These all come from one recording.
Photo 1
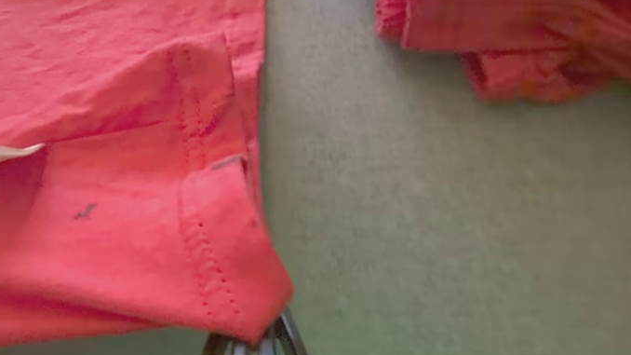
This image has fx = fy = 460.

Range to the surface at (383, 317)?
around 0.142 m

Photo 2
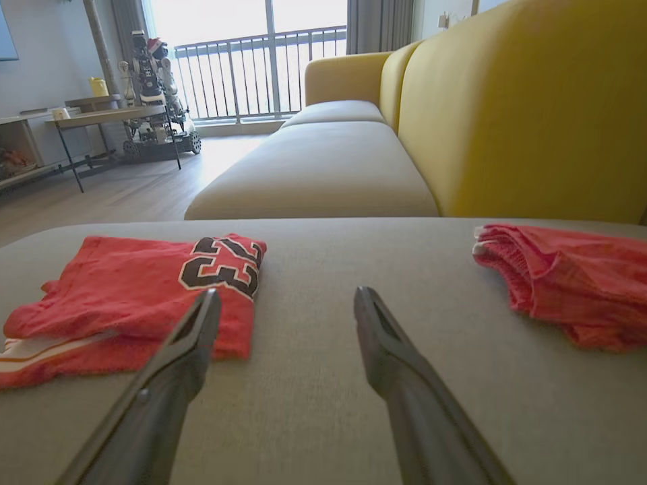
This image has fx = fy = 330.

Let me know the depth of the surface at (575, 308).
around 0.255 m

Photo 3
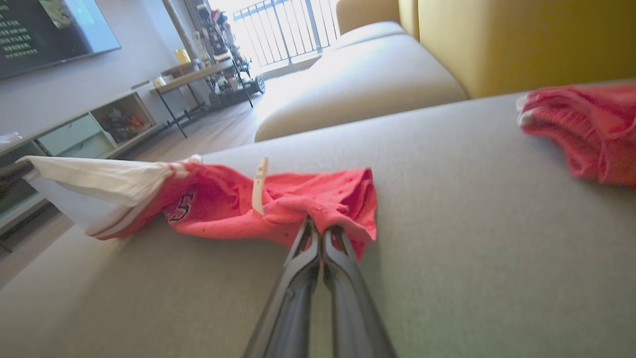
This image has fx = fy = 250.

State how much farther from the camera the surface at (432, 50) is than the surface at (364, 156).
around 0.655 m

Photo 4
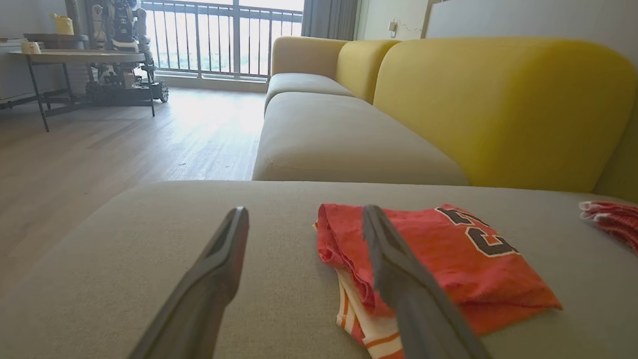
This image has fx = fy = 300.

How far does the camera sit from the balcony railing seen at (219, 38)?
around 3.731 m

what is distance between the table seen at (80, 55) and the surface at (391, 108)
around 2.045 m

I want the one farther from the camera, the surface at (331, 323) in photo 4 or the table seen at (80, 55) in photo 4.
the table seen at (80, 55) in photo 4

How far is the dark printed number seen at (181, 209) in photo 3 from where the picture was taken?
around 0.265 m

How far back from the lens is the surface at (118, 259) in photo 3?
around 0.288 m

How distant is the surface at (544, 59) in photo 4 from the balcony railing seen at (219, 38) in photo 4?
around 3.832 m

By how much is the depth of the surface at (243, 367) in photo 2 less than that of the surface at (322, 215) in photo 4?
0.120 m

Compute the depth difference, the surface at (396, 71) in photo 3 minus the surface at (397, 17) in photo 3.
around -1.576 m

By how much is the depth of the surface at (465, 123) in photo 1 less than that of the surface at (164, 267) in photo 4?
0.119 m

